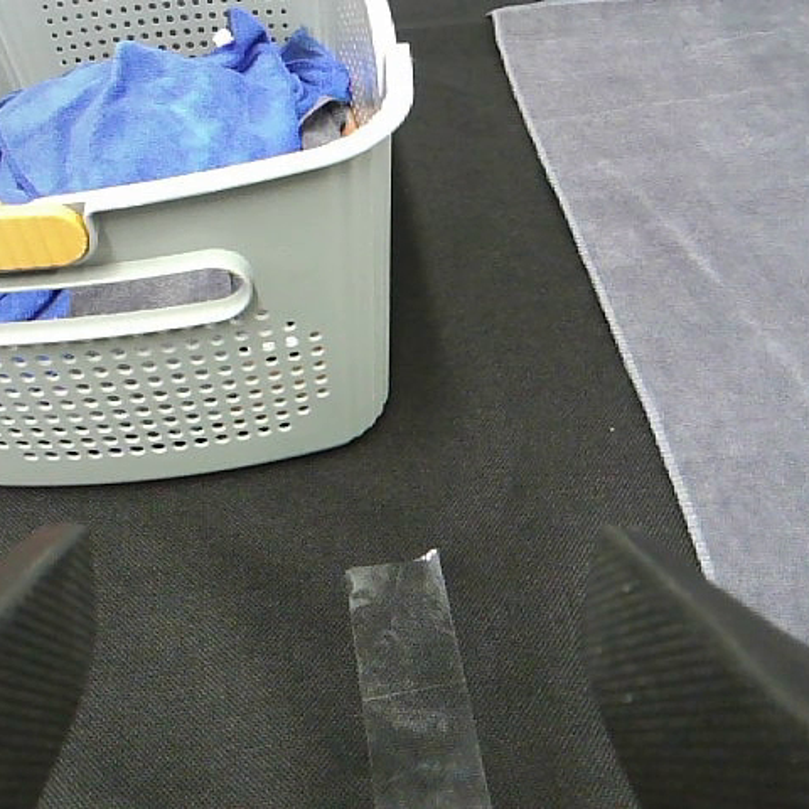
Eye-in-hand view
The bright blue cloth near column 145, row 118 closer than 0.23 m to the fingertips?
No
